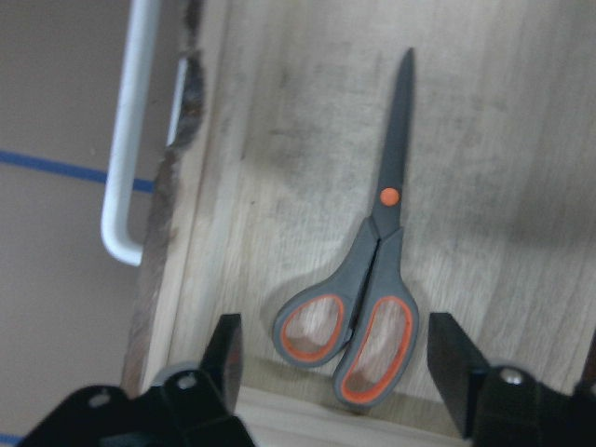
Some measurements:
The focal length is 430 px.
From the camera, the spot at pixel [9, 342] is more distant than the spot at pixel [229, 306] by 11 centimetres.
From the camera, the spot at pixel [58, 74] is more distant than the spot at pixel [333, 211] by 10 centimetres.
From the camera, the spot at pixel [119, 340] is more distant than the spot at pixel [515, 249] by 11 centimetres.
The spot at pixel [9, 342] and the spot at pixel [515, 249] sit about 38 centimetres from each other.
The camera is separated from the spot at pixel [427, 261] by 24 centimetres.
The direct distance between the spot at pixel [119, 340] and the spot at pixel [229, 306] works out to 16 centimetres.
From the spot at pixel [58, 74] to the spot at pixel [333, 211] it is 26 centimetres.
